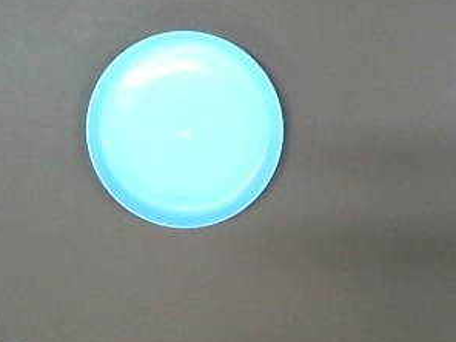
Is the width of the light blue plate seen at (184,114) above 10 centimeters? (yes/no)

Yes.

